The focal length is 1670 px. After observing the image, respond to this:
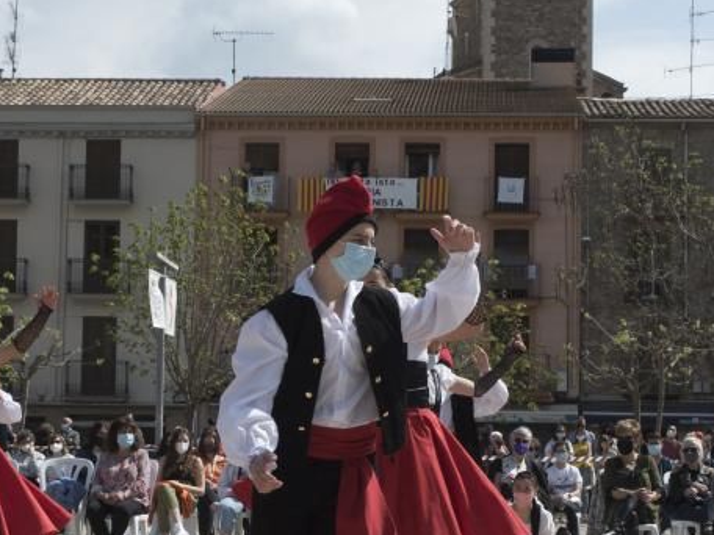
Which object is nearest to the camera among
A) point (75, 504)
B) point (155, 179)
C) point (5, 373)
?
point (75, 504)

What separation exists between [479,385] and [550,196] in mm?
37394

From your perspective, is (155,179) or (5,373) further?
(155,179)

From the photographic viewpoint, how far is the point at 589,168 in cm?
4714

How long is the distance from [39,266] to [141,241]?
4.92 metres

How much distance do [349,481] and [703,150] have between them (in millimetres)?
42002

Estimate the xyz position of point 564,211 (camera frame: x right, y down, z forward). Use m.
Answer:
(5.83, -1.55, 47.36)

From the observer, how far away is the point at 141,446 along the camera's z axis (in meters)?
19.2

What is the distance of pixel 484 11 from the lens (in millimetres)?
62146

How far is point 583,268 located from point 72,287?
14.4 metres

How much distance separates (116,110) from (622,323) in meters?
15.5

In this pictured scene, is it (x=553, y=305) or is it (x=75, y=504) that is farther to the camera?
(x=553, y=305)

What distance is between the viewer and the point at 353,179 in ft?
22.4

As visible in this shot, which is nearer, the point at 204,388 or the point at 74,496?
the point at 74,496

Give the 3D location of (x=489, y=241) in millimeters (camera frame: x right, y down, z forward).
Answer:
(3732, -721, 47388)

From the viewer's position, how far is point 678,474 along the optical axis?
19501mm

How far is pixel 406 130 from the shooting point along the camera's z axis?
157 feet

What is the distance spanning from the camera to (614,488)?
716 inches

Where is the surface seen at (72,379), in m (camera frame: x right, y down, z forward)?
(-8.08, 3.18, 47.06)

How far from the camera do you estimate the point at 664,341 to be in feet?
140

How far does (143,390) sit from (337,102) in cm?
1024

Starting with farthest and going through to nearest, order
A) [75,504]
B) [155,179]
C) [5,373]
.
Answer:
1. [155,179]
2. [5,373]
3. [75,504]

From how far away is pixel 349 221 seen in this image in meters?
6.60
